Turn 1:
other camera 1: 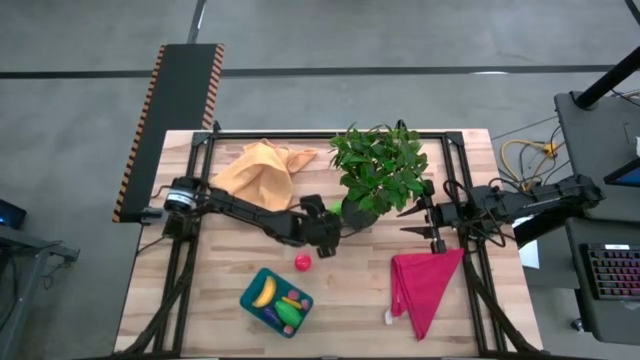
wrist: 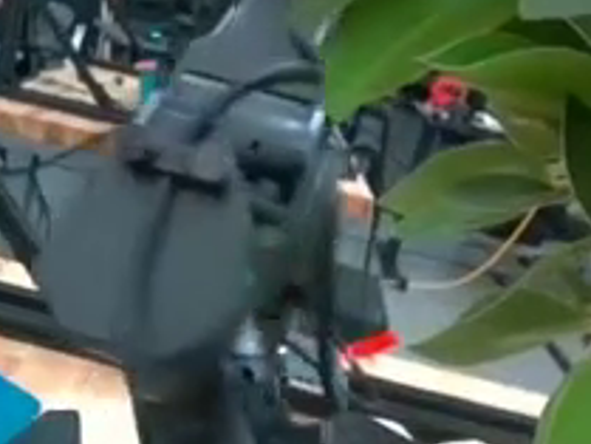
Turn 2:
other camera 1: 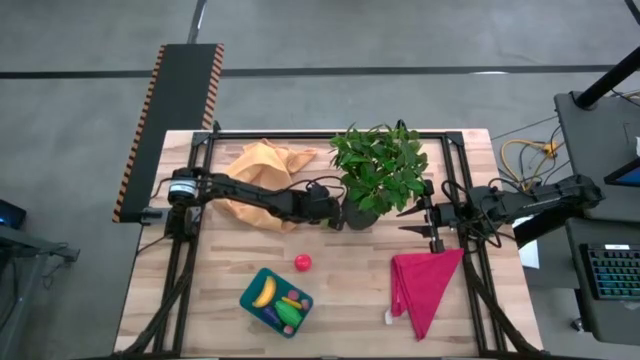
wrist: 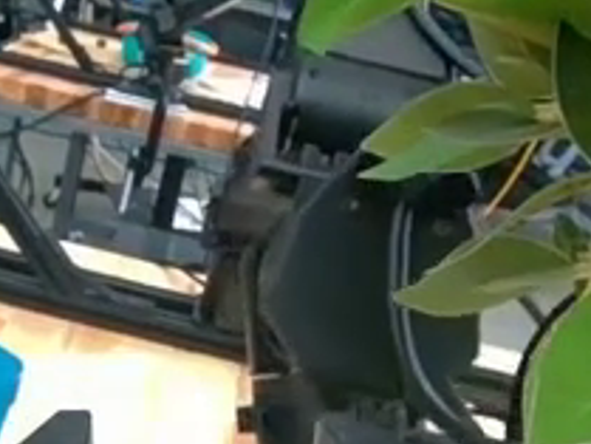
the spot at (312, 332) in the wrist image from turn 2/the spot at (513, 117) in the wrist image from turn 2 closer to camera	the spot at (513, 117) in the wrist image from turn 2
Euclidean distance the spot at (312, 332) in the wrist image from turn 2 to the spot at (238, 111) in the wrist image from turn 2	1599 millimetres
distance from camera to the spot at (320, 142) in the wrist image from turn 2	376 millimetres
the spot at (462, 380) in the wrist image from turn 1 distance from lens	883 millimetres
